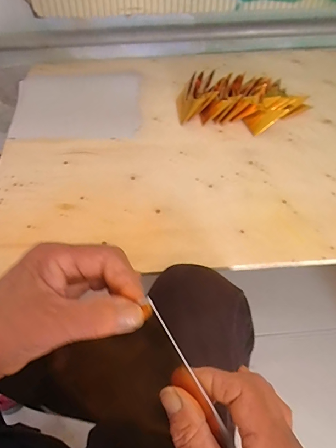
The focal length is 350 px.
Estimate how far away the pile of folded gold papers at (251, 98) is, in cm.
71.5
